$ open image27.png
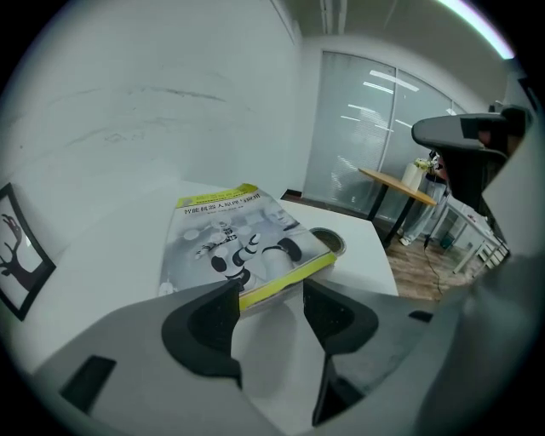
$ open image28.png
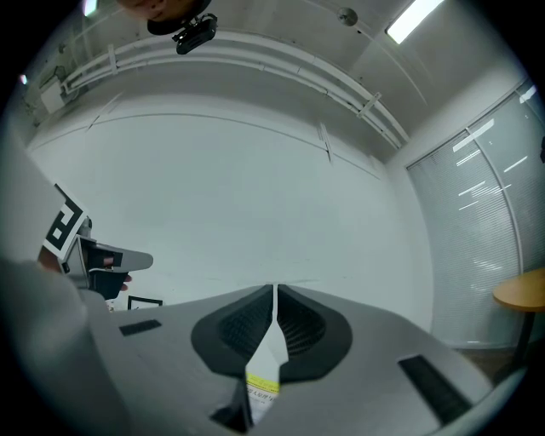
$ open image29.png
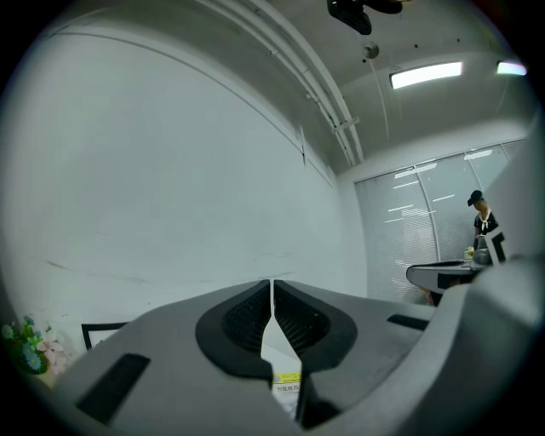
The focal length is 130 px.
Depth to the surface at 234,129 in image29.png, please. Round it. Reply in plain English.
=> It's about 0.60 m away.
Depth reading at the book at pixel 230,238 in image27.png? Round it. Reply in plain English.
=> Roughly 0.17 m from the viewpoint.
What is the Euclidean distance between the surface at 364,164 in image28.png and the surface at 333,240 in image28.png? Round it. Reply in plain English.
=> Roughly 1.17 m in a straight line.
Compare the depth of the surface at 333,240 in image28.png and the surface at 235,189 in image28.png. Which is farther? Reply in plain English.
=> That's the surface at 333,240 in image28.png.
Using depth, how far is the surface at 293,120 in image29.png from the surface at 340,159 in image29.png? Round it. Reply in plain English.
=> My estimate is 1.45 m.
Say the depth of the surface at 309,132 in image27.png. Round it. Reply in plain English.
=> Roughly 1.68 m.
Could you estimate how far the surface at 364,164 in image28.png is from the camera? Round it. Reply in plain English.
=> I'd estimate 1.29 m.
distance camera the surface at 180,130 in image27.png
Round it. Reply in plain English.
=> I'd estimate 0.33 m.
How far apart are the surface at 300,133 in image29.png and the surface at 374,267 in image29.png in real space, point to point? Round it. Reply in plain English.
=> The distance is about 2.16 m.
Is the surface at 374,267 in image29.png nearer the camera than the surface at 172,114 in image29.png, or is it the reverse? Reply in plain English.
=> Going with the surface at 172,114 in image29.png.
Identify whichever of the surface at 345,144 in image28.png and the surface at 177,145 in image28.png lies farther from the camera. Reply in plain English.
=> Looks like the surface at 345,144 in image28.png.
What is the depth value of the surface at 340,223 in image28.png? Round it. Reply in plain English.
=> 0.84 m, roughly.
